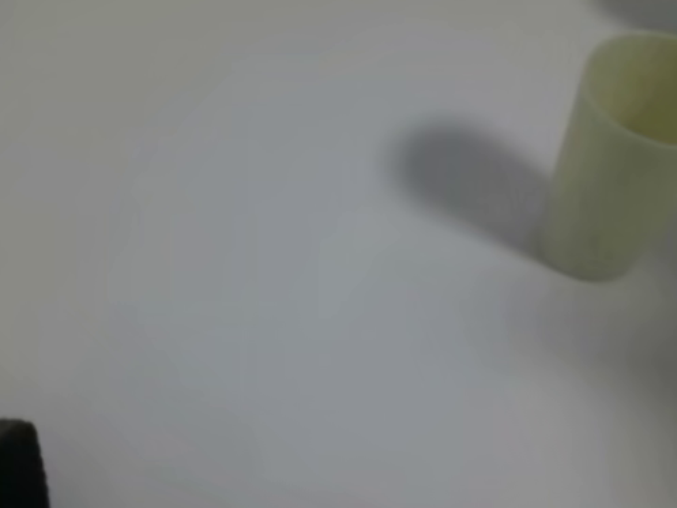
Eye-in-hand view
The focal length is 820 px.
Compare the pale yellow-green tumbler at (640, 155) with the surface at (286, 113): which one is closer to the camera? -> the pale yellow-green tumbler at (640, 155)
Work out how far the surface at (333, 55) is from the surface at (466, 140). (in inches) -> roughly 3.9 inches
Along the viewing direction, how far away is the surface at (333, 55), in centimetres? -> roughly 48.9 centimetres
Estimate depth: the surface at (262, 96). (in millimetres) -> roughly 461 millimetres
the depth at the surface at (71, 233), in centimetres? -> roughly 38.5 centimetres
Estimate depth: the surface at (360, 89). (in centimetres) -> roughly 47.2 centimetres
